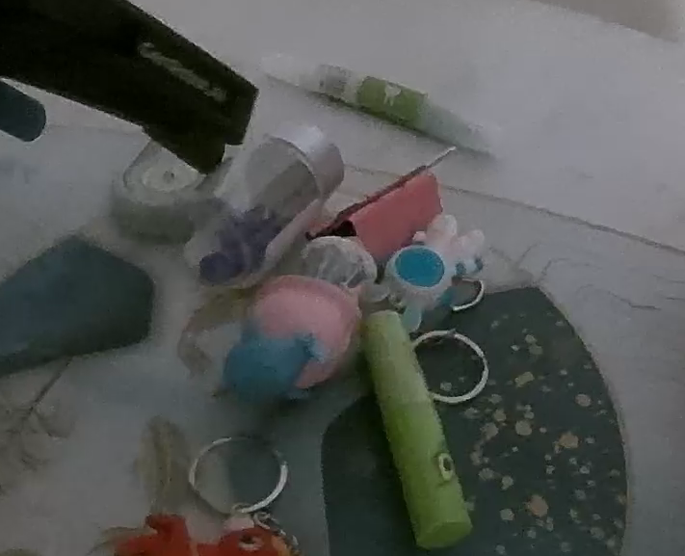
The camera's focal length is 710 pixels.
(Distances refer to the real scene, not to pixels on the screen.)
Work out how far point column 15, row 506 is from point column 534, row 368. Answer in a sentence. The distance from point column 15, row 506 to point column 534, row 368 is 17.9 centimeters.
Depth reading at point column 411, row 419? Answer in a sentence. From the look of it, point column 411, row 419 is 21.1 centimeters from the camera.
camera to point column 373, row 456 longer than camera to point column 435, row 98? no
